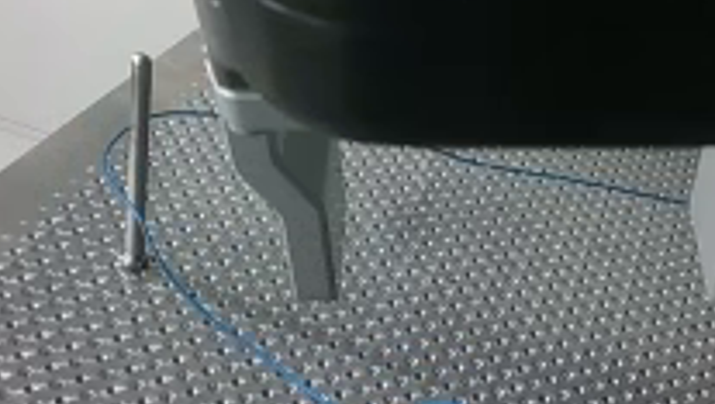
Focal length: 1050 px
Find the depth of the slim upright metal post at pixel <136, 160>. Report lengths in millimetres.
675 mm
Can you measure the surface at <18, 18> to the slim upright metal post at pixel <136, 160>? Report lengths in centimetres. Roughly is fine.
130 cm
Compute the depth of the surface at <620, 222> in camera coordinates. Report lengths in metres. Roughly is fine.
0.86 m
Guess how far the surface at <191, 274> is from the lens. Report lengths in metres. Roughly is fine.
0.72 m
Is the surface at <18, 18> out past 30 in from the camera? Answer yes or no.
yes
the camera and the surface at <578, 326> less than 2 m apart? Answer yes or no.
yes
